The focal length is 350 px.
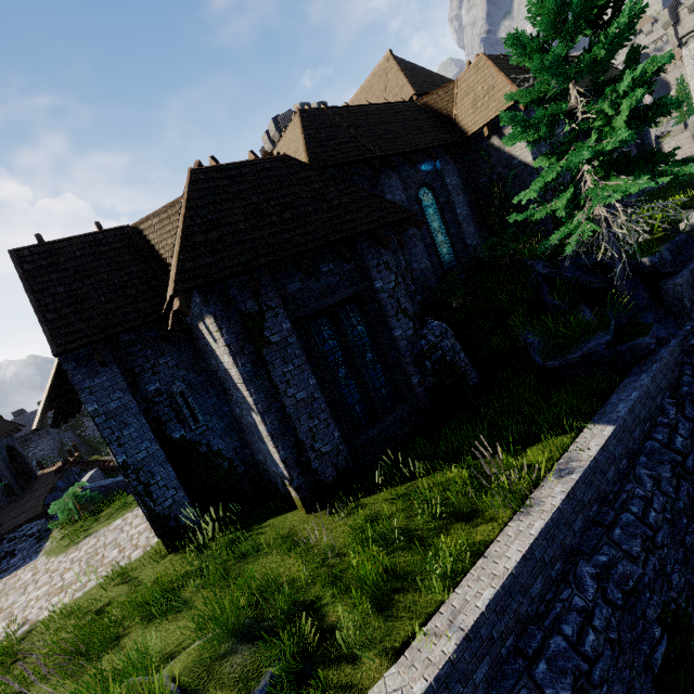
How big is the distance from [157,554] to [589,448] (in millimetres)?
10982

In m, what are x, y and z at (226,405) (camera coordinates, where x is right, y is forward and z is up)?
(-3.65, 10.48, -1.75)

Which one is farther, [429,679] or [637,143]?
[637,143]

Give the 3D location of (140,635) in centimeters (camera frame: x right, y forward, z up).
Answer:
(-410, 689, -574)

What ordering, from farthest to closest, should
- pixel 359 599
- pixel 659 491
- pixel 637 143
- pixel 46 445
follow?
1. pixel 46 445
2. pixel 637 143
3. pixel 659 491
4. pixel 359 599

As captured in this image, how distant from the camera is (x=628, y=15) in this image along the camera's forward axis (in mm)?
7684

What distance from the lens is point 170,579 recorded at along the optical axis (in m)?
8.15

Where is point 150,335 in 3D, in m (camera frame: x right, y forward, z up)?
(-5.44, 9.59, 0.31)

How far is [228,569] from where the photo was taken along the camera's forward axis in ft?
23.7

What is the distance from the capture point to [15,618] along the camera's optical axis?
908 cm

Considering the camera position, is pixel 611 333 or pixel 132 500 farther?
pixel 132 500

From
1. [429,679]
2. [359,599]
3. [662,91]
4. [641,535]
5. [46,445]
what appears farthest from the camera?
[662,91]

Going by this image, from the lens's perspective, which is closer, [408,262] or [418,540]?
[418,540]

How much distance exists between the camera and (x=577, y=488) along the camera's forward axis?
6.25 meters

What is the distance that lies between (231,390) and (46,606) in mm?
7762

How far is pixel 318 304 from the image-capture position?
881 centimetres

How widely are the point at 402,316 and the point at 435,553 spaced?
6.09 m

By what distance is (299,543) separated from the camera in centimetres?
759

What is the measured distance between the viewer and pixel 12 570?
1281 cm

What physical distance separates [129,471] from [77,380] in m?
2.63

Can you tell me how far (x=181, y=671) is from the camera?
16.4ft

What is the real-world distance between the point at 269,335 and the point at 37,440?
192ft

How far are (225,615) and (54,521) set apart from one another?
15520mm
